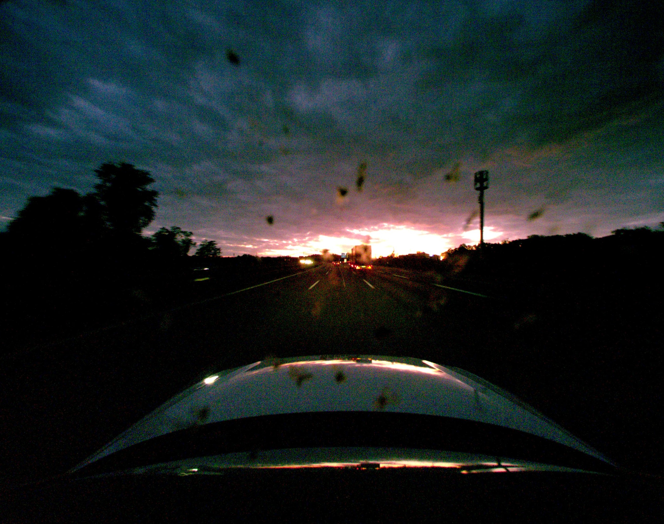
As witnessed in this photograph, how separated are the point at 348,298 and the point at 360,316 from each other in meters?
3.52

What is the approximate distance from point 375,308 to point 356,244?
97.0 feet

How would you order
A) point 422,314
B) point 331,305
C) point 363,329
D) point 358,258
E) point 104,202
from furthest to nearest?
1. point 104,202
2. point 358,258
3. point 331,305
4. point 422,314
5. point 363,329

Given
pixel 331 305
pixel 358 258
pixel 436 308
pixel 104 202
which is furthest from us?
pixel 104 202

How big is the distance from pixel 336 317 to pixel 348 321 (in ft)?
1.92

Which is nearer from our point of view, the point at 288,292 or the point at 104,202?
the point at 288,292

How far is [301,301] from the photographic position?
9.80 metres

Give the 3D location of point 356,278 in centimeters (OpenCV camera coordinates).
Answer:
(177, 158, 2242)

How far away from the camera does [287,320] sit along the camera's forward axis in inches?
257

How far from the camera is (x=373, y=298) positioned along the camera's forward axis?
33.0ft

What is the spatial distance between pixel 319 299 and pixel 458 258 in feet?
126

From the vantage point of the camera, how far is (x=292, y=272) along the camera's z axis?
34.6 meters

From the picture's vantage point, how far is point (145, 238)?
222 ft

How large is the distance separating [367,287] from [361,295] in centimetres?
305

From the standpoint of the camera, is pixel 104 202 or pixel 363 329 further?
pixel 104 202

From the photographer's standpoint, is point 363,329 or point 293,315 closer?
point 363,329

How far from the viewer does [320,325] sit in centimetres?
597

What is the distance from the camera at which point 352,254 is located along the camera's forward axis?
1813 inches

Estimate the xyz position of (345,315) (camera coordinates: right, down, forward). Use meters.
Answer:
(0.26, 1.51, 6.97)

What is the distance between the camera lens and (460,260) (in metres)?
41.0

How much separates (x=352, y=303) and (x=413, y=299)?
247cm

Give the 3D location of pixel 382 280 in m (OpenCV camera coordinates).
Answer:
(3.48, 1.51, 18.97)

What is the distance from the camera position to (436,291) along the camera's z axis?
38.3ft
